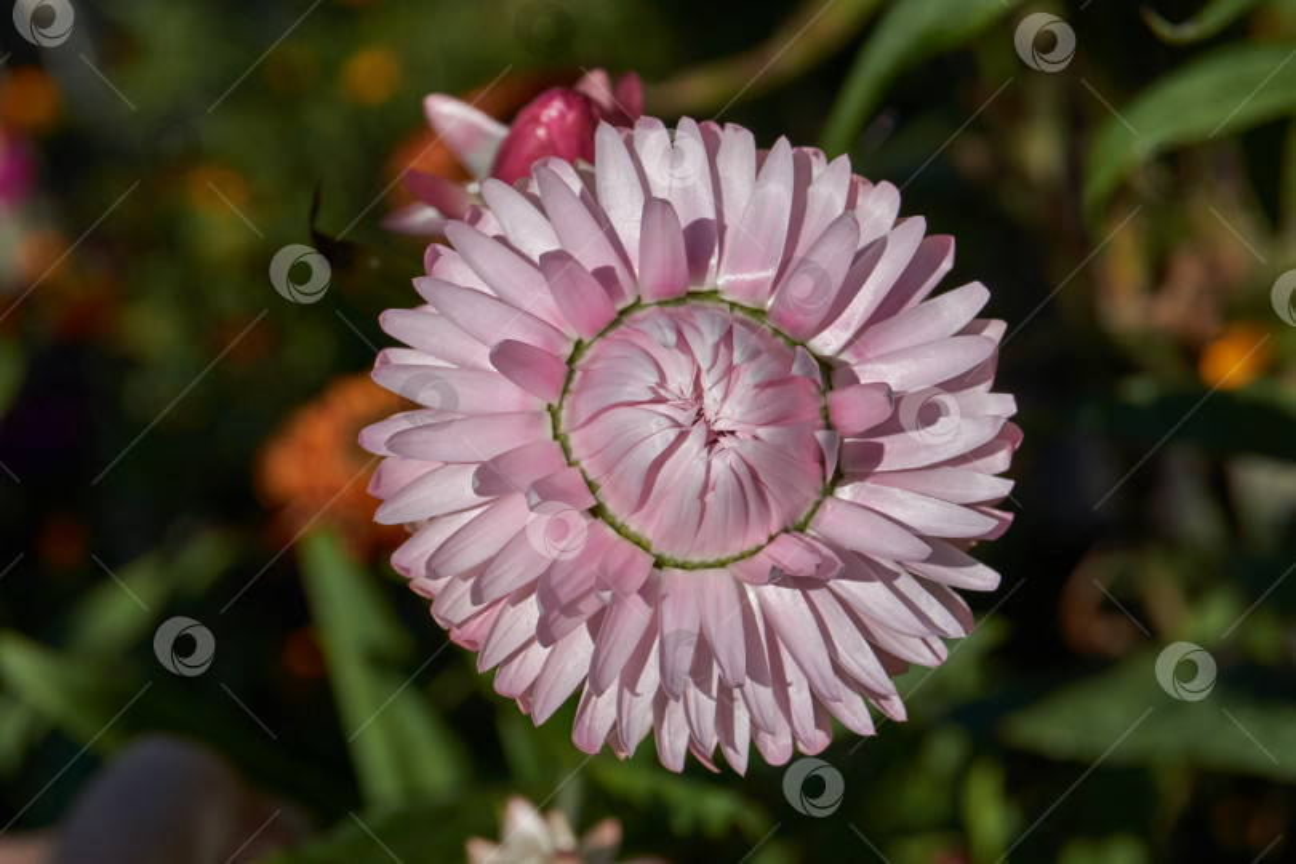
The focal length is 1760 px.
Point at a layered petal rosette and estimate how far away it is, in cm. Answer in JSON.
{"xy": [693, 440], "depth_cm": 15.8}
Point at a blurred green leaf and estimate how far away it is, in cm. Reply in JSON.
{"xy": [375, 682], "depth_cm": 24.7}
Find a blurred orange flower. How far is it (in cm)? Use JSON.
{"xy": [328, 466], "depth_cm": 28.1}
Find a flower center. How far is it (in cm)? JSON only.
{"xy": [696, 432], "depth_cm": 15.8}
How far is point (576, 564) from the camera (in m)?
0.155
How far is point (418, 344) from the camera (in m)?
0.158
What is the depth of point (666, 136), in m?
0.160
